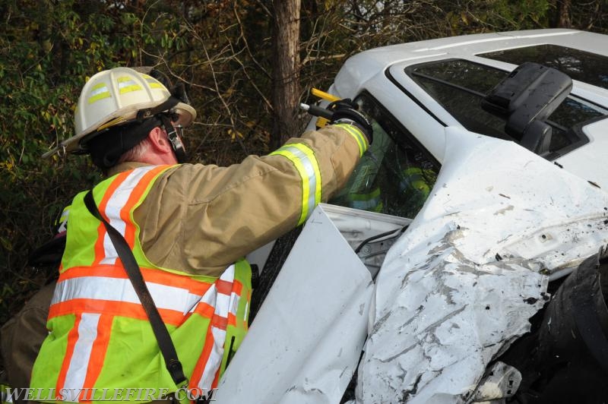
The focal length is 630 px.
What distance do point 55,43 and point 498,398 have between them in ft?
16.6

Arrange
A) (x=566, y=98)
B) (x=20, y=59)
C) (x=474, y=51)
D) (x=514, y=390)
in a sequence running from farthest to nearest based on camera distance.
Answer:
(x=20, y=59) → (x=474, y=51) → (x=566, y=98) → (x=514, y=390)

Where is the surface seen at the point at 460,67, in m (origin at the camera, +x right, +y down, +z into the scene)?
(0.67, -0.58, 2.69)

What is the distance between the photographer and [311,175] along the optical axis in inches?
84.2

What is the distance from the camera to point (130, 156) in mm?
2480

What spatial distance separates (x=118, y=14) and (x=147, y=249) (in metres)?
4.41

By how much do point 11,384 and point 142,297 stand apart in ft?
2.56

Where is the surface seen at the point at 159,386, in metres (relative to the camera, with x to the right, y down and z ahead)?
(-0.45, 0.58, 1.98)

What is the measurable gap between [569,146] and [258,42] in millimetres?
4296

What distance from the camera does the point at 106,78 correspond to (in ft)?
8.94

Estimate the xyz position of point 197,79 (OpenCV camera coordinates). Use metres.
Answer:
(-0.95, -1.10, 5.64)

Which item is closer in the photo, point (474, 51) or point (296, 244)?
point (296, 244)

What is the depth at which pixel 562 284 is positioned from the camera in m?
1.40

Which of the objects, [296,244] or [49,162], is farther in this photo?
[49,162]

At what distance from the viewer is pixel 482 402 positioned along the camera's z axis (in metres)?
1.29

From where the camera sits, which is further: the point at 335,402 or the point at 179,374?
the point at 179,374

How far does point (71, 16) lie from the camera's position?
5129mm

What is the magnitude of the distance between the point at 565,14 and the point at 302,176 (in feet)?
15.1

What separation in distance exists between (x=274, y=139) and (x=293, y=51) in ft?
2.31

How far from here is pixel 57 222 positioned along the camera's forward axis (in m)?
2.59

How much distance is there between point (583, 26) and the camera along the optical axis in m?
5.93

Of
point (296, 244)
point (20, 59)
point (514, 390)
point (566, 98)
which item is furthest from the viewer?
point (20, 59)

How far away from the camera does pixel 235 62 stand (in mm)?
5797
